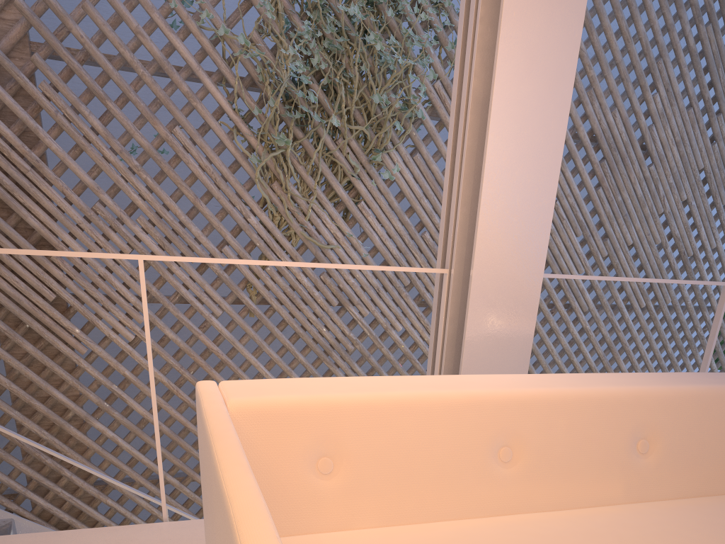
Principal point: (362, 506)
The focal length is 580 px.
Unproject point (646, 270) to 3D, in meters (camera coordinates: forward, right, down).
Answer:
(3.21, 1.57, -1.30)

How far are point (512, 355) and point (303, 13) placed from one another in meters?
1.89

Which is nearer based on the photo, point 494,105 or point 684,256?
point 494,105

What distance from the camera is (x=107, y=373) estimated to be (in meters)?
2.36

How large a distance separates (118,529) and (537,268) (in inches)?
36.6

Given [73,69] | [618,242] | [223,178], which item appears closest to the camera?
[73,69]

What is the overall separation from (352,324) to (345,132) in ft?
2.46

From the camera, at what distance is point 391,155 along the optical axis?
243 cm

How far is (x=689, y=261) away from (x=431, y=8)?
6.63 feet

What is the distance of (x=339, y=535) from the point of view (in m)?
0.67

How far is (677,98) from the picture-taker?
288 centimetres

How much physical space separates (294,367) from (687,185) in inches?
92.3

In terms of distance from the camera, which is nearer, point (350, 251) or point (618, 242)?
point (350, 251)

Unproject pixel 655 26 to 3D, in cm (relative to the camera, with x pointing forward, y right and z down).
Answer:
(269, 135, -221)

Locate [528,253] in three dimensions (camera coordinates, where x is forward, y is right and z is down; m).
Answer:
(1.07, 0.31, -0.46)

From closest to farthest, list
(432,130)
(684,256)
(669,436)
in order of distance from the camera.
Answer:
(669,436)
(432,130)
(684,256)

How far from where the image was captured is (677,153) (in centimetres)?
300

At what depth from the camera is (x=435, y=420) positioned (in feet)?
2.37

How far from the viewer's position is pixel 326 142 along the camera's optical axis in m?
2.31

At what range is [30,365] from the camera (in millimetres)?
2264

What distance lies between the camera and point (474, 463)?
74 cm

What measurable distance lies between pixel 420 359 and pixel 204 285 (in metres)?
1.10

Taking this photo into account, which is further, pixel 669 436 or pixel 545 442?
pixel 669 436
